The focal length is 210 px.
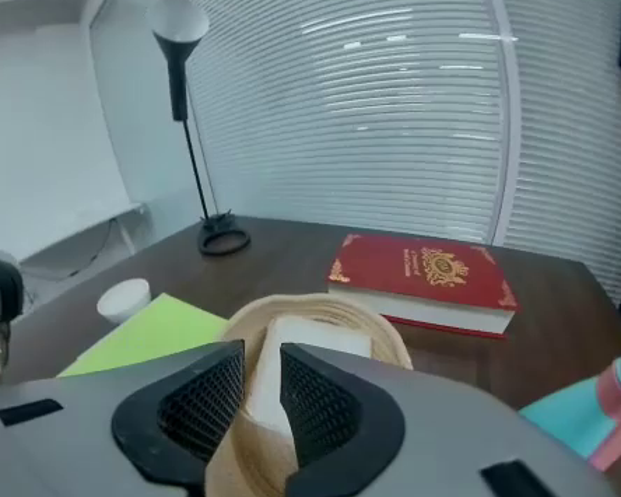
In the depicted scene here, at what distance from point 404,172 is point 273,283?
0.47 meters

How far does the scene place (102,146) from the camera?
3.364 ft

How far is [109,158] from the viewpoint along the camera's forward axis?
1.10 m

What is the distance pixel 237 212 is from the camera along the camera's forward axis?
87.5 centimetres

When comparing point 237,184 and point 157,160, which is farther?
point 157,160

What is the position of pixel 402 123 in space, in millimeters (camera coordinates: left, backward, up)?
(-254, -507, 319)

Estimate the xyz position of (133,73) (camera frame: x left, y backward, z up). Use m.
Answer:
(0.945, -0.700, 1.017)

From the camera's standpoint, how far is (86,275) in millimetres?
1045

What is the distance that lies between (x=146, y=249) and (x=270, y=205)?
475mm

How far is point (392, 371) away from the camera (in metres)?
0.08

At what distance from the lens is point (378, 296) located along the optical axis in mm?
288

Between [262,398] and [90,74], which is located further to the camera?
[90,74]

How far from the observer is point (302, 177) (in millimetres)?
687

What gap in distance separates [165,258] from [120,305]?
0.849 feet

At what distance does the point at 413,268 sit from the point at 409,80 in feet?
1.56

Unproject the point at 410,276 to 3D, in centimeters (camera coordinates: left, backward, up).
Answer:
(-14.4, -30.2, -4.0)

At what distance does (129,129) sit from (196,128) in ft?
2.40

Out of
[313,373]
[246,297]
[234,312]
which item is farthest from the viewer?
[246,297]

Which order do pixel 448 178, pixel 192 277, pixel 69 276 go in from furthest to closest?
pixel 69 276 → pixel 448 178 → pixel 192 277

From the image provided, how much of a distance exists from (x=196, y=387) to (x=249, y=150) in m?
0.79

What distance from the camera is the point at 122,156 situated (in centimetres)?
108.0

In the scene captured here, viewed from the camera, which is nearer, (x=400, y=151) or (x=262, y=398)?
(x=262, y=398)

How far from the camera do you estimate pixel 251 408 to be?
133 millimetres
